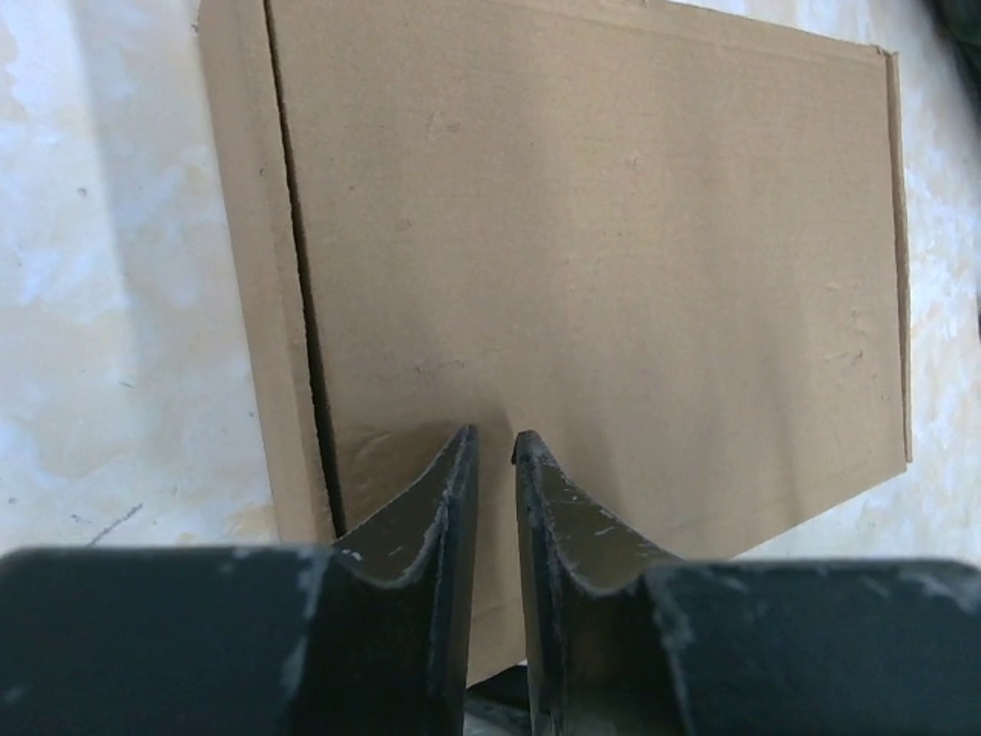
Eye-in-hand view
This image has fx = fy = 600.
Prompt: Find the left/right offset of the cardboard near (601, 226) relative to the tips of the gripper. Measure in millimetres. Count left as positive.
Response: -27

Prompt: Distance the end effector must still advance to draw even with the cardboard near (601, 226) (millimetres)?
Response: 56

